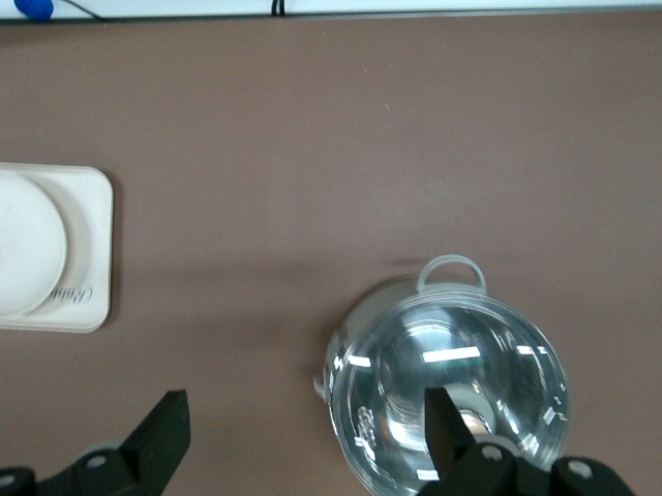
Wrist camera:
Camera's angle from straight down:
3 degrees
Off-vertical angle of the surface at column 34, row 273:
89 degrees
